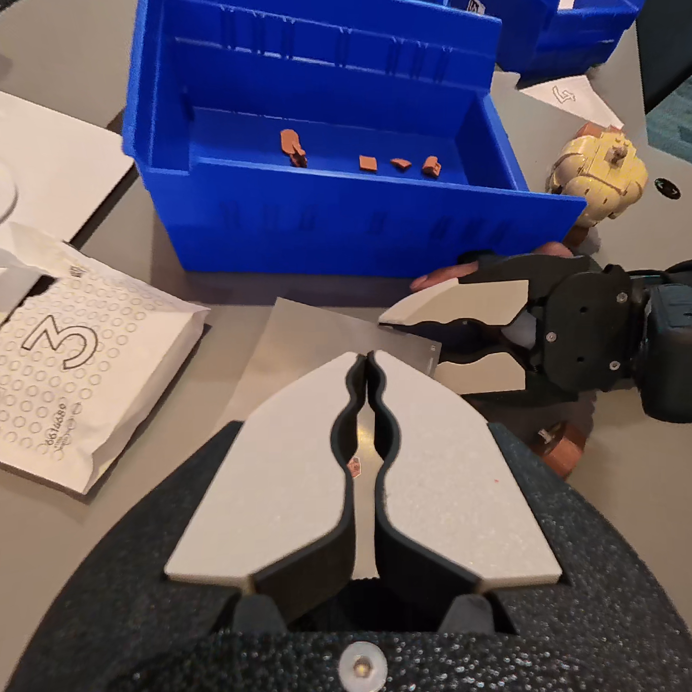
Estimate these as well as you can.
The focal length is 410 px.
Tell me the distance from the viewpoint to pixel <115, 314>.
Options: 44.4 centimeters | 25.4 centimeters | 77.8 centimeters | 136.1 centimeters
25.4 centimeters

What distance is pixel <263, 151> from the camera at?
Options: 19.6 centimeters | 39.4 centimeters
39.4 centimeters

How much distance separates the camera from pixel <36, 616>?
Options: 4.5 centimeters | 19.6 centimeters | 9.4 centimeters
19.6 centimeters

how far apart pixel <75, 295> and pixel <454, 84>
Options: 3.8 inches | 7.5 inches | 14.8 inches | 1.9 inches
14.8 inches

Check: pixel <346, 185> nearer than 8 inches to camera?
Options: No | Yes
No

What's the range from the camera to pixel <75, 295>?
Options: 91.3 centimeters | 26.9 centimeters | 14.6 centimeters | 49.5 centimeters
26.9 centimeters

